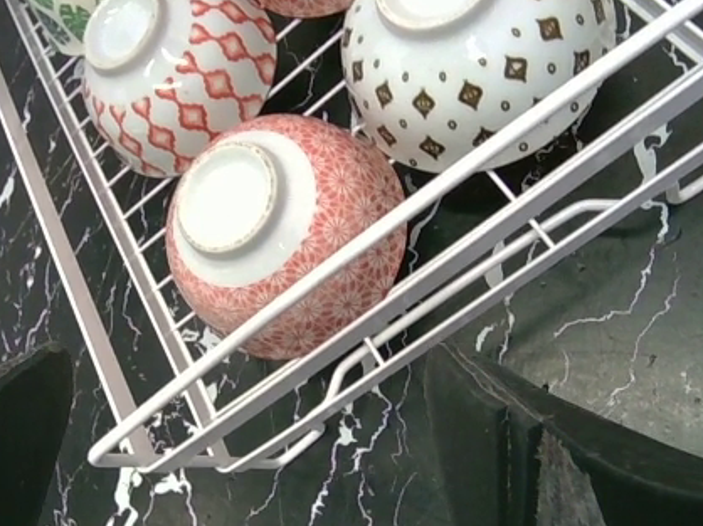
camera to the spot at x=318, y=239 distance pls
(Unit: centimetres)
Approximately 26.5 cm.
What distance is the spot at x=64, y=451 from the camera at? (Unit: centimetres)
It's 39.0 cm away.
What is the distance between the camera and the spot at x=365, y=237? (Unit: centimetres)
Somewhere near 19.0 cm.
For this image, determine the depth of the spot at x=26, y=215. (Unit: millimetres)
About 464 mm.
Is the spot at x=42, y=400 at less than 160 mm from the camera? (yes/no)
Yes.
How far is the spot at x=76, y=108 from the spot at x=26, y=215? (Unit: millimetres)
Roughly 87 mm in a straight line.
